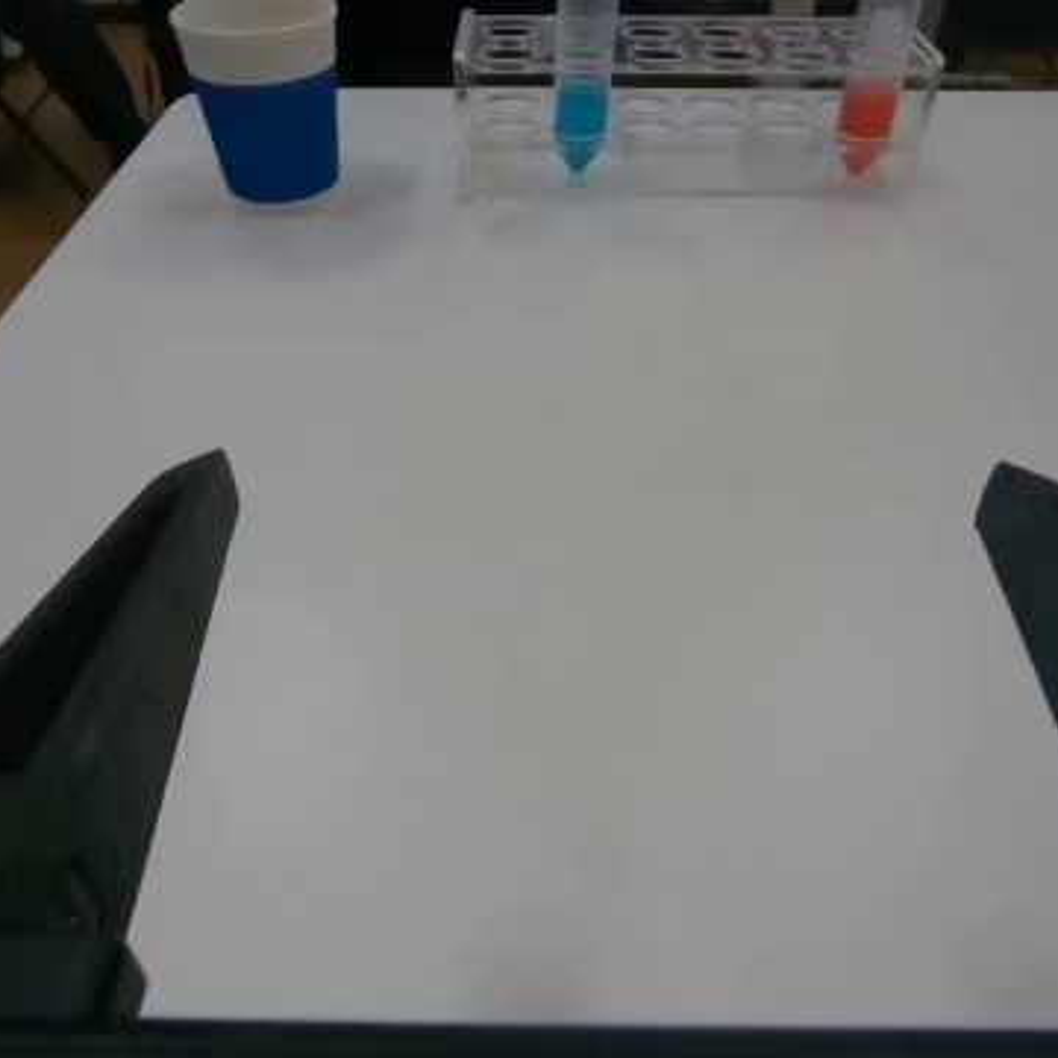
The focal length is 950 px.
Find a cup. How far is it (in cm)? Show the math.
Pixel: (257, 42)
Edge pixels: (200, 104), (333, 99)
Size in pixels = √((333 − 200)² + (104 − 99)²) = 133 px
Actual size ≈ 6.2 cm
Depth = focal length × actual size / size in pixels = 950 × 6.2 / 133 = 44.3 cm
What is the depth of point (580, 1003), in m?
0.211
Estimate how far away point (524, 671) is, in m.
0.277
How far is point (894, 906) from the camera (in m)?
0.226
